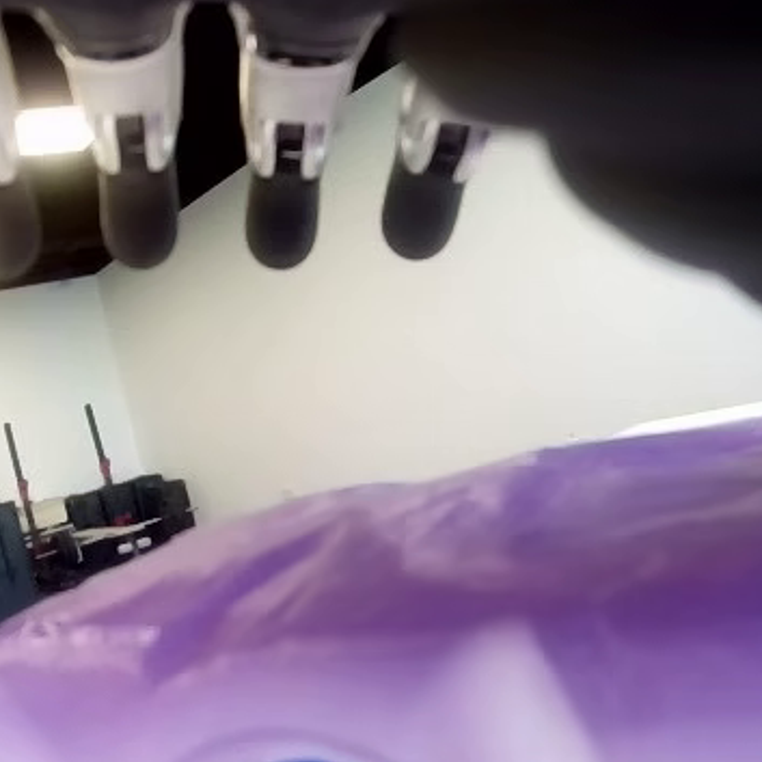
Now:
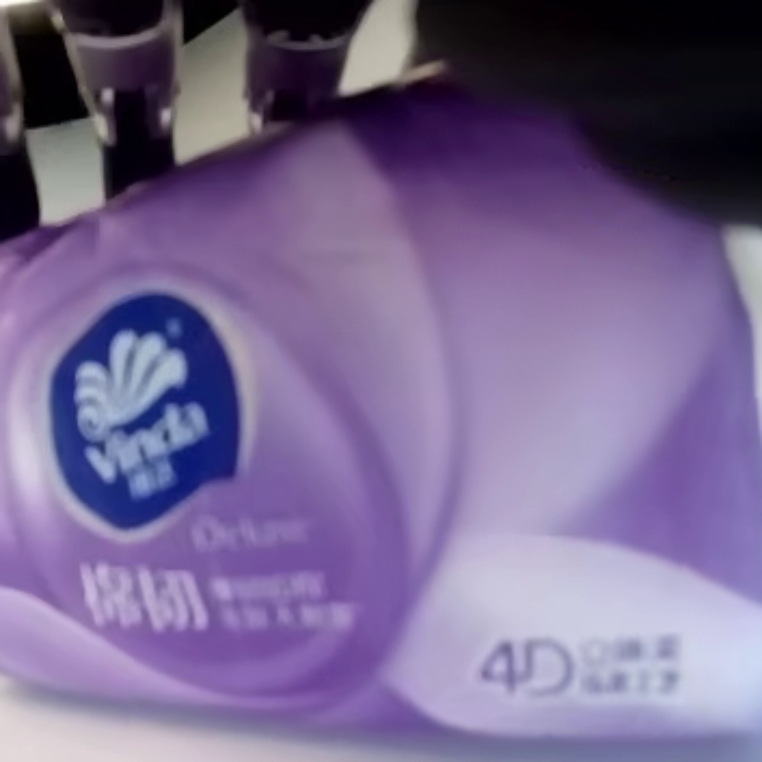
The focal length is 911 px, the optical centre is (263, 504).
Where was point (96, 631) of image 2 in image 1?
out of view
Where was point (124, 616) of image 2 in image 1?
out of view
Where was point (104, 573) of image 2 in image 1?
out of view
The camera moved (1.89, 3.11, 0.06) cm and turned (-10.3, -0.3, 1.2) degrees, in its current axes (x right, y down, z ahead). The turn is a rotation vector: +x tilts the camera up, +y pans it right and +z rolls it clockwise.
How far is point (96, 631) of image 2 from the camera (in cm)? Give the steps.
In image 1: out of view, so can't triangulate
Estimated depth ~ 12.1 cm
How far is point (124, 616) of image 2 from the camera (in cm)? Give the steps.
In image 1: out of view, so can't triangulate
Estimated depth ~ 11.6 cm
